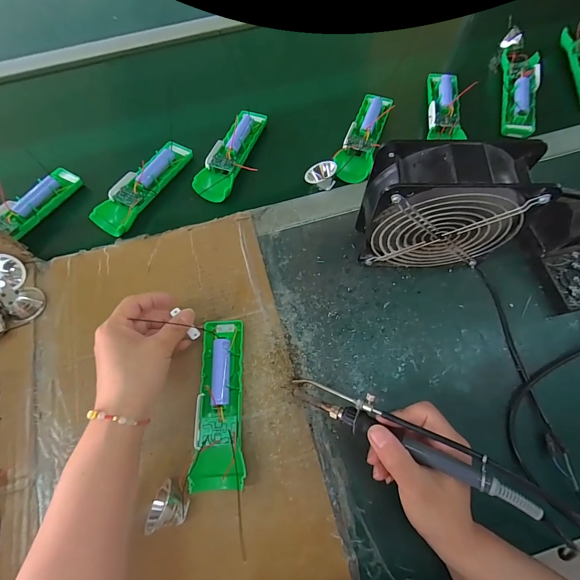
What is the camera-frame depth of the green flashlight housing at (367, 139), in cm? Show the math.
Edge pixels: (376, 95), (345, 183)
Actual span parallel to the image plane ~ 13.1 cm
Span in the image = sqrt((376 - 345)**2 + (183 - 95)**2) = 93 px
Focal length ~ 320 px
Depth = focal length * actual span / span in the image = 320 * 13.1 / 93 = 45.1 cm
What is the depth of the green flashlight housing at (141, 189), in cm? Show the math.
Edge pixels: (177, 144), (101, 230)
Actual span parallel to the image plane ~ 15.6 cm
Span in the image = sqrt((177 - 101)**2 + (230 - 144)**2) = 115 px
Depth = focal length * actual span / span in the image = 320 * 15.6 / 115 = 43.4 cm
